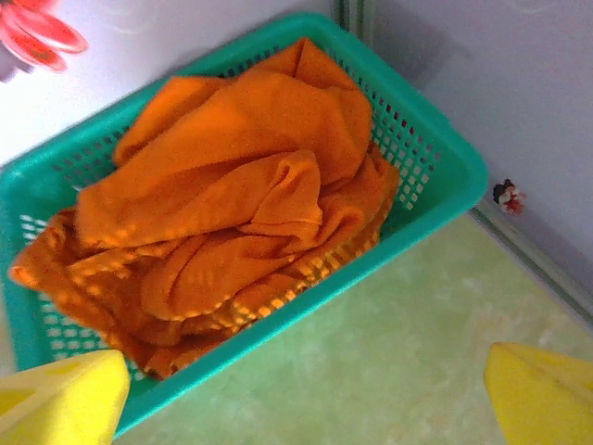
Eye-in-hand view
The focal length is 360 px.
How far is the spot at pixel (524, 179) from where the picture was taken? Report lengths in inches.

13.3 inches, roughly.

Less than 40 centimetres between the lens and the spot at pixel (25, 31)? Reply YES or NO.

YES.

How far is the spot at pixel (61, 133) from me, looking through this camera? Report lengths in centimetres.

It's 33.0 centimetres away.

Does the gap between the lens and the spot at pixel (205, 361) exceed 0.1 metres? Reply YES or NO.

YES.

